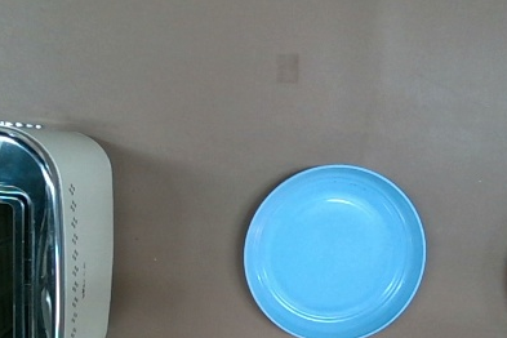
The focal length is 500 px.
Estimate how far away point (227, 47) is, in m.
0.520
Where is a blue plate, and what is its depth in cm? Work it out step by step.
Location: (334, 247)
Edge pixels: (244, 254), (425, 254)
Apparent size = 425 - 244 = 181 px
Physical size ≈ 19.8 cm
Distance = focal length · physical size / apparent size = 500 · 19.8 / 181 = 54.7 cm
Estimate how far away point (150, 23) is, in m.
0.511
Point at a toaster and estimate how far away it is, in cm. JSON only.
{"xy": [16, 195], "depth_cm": 35.5}
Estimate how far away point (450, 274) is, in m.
0.575
